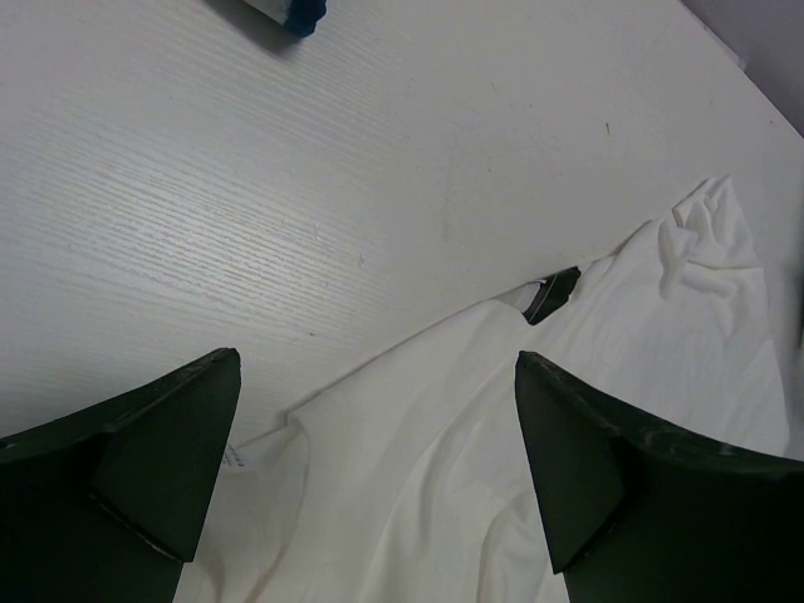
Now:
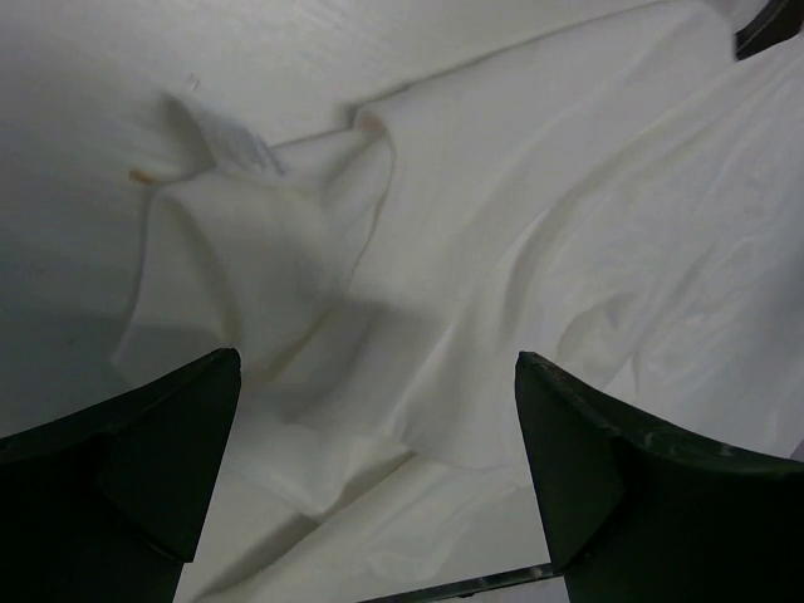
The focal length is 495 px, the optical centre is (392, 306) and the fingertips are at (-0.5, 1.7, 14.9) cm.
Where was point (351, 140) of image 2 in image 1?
[286, 432]
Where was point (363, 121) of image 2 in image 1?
[292, 420]
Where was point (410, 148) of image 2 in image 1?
[317, 435]
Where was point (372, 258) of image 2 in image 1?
[308, 504]
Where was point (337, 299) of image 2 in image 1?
[289, 537]
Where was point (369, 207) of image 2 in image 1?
[301, 473]
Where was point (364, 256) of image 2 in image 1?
[303, 505]
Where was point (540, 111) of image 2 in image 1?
[406, 388]
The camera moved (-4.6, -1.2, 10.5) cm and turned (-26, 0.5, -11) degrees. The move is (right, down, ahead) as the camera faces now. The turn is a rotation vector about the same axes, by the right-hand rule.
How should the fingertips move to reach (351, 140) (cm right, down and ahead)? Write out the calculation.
Same point in image 1: (286, 432)
Lens distortion: small
Corrected for the turn = (286, 432) rotated by (26, -0.5, 11) degrees = (281, 181)
Parallax in x = 281 − 351 = -70 px
Pixels from centre = 281 − 392 = -111 px
Depth = (focal length × move right − pixels from centre × move ahead) / parallax = (495 × (-4.6) − (-111) × 10.5) / (-70) = (-2277 − (-1165.5)) / (-70) = -1111.5 / (-70) = 15.9 cm
Right of the camera = (x − centre x) × depth / focal length = (351 − 392) × 15.9 / 495 = -1.3 cm
Down from the camera = (y − centre y) × depth / focal length = (140 − 306) × 15.9 / 495 = -5.3 cm
From the fingertips = (right, down, depth) − fingertips = (-1.3, -5.3, 15.9) − (-0.5, 1.7, 14.9) = (-0.8, -7.0, 1.0) cm
Is that point where the fingertips would close? no
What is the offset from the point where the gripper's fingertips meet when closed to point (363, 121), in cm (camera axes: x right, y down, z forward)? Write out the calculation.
Same point in image 1: (292, 420)
Lens distortion: small
Corrected for the turn = (292, 420) rotated by (26, -0.5, 11) degrees = (288, 171)
Parallax in x = 288 − 363 = -75 px
Pixels from centre = 288 − 392 = -104 px
Depth = (focal length × move right − pixels from centre × move ahead) / parallax = (495 × (-4.6) − (-104) × 10.5) / (-75) = (-2277 − (-1092)) / (-75) = -1185 / (-75) = 15.8 cm
Right of the camera = (x − centre x) × depth / focal length = (363 − 392) × 15.8 / 495 = -0.9 cm
Down from the camera = (y − centre y) × depth / focal length = (121 − 306) × 15.8 / 495 = -5.9 cm
From the fingertips = (right, down, depth) − fingertips = (-0.9, -5.9, 15.8) − (-0.5, 1.7, 14.9) = (-0.4, -7.6, 0.9) cm
Is that point where the fingertips would close? no
